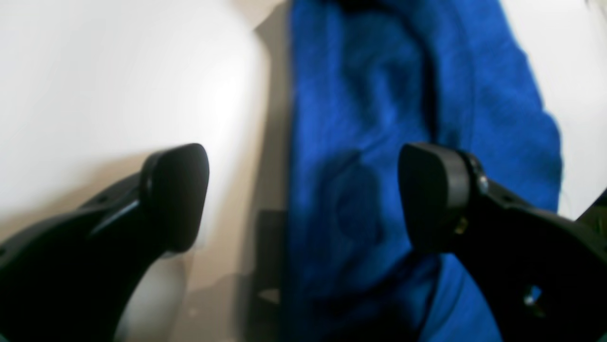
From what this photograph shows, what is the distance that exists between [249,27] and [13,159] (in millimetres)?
113

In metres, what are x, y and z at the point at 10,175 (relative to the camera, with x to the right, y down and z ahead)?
(-0.112, 0.001, 0.094)

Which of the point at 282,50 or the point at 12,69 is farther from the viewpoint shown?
the point at 282,50

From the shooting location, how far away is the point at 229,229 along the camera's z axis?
12.6 cm

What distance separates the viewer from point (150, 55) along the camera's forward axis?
11.3 centimetres

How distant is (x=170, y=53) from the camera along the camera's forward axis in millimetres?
117

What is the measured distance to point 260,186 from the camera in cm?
13.2

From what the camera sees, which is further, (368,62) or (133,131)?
(368,62)

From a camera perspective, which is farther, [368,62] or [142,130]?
[368,62]

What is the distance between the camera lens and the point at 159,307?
114 millimetres

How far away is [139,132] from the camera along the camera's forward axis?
111 millimetres

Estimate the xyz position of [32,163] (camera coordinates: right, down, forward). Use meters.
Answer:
(-0.106, -0.004, 0.097)

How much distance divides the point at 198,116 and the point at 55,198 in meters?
0.063

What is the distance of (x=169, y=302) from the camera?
11.5cm

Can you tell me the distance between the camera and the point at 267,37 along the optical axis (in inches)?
5.32

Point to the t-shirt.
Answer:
(379, 118)

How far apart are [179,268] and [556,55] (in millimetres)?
359
